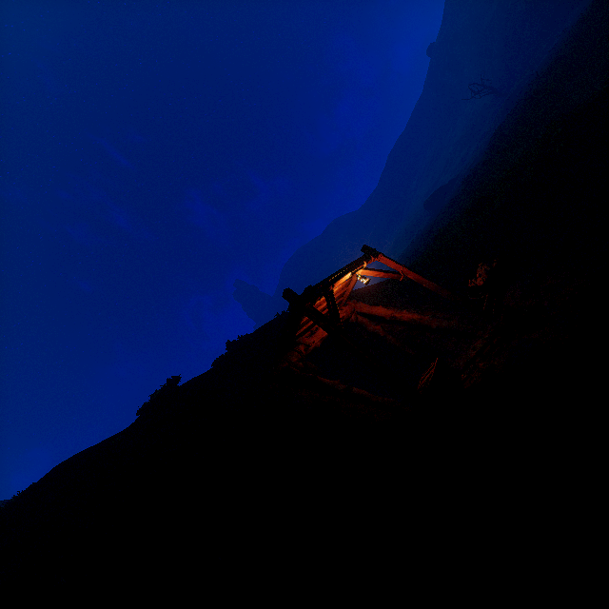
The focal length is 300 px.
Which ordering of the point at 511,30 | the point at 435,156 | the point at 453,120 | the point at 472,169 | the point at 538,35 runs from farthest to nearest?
the point at 435,156 > the point at 453,120 > the point at 511,30 > the point at 538,35 > the point at 472,169

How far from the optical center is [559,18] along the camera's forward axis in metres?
36.9

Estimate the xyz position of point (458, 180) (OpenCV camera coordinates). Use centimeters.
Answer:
(2493, -2015, 4941)

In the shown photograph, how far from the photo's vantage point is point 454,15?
6838cm

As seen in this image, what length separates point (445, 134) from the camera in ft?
250

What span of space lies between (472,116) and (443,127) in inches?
829

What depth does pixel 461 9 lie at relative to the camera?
65875mm

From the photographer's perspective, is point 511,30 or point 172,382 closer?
point 172,382

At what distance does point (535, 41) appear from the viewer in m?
41.6

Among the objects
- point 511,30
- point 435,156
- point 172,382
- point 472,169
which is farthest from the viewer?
point 435,156

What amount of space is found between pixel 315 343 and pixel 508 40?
63.7 meters

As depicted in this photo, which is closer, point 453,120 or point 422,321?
point 422,321

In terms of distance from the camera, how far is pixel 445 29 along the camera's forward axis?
71.1 meters

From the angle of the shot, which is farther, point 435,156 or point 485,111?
point 435,156

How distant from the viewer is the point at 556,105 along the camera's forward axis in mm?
18031

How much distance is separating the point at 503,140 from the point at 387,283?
64.2 ft

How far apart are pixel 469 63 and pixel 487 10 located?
7.92 meters

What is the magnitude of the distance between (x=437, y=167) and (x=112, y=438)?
271ft

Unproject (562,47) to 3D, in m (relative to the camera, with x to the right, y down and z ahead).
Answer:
(22.18, -22.10, 26.14)

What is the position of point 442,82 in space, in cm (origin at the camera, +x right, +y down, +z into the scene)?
(3473, -5573, 7638)

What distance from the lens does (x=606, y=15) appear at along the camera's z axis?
1795 cm

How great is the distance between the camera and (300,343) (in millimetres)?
9336

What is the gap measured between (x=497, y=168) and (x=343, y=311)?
16.7 meters
